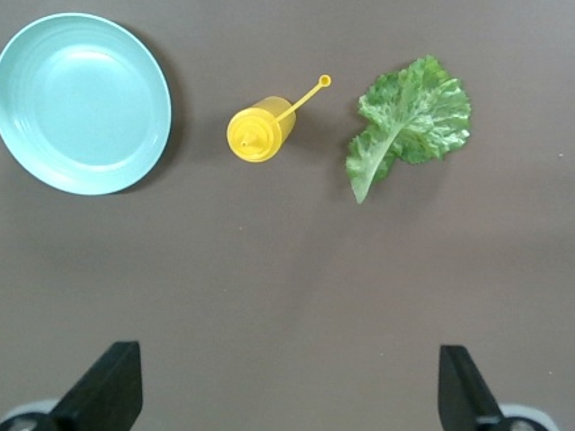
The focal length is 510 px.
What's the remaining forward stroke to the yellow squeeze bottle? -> 27.4 cm.
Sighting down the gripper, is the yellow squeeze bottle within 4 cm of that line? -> Nope.
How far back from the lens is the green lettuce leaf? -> 55.7 cm.
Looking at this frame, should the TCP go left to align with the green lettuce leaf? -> Nope.
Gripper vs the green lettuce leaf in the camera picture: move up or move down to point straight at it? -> Up.
